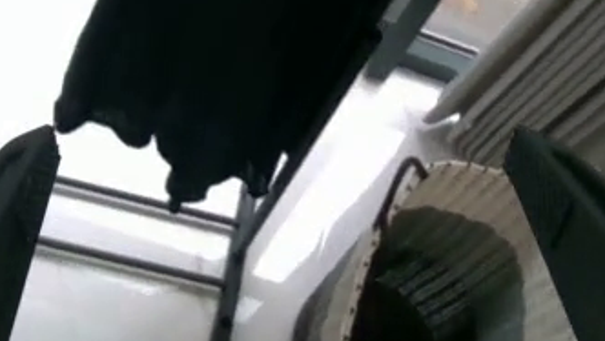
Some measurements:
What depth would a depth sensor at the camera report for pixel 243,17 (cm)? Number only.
57.1
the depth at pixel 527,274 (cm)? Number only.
108.7
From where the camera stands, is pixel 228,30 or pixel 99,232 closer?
pixel 228,30
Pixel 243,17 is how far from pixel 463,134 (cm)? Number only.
106.6
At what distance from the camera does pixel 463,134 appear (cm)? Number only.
153.1
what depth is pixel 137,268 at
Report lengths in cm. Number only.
115.8
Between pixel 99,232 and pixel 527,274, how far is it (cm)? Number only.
80.8
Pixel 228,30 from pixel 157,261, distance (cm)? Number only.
71.4
